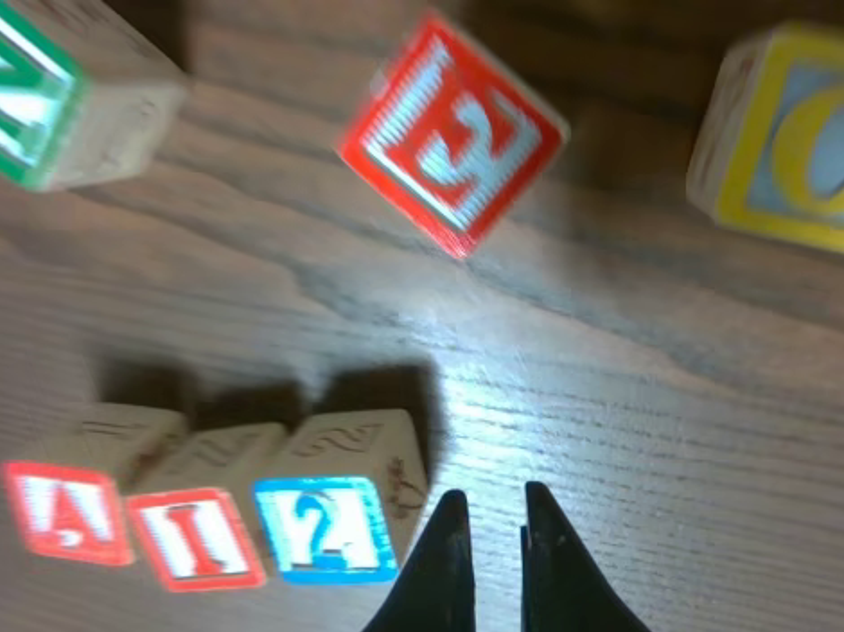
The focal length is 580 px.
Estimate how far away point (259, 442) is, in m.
0.155
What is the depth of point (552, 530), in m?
0.076
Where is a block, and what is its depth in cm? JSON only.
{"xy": [837, 108], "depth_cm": 8.7}
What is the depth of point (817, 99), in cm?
8.7
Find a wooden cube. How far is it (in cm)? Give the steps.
Location: (72, 474)
Endpoints: (77, 559), (101, 404)
Apparent span = sqrt((101 - 77)**2 + (559 - 404)**2) = 157 px
Real span ~ 4.1 cm
Depth = focal length * real span / apparent span = 580 * 4.1 / 157 = 15.1 cm
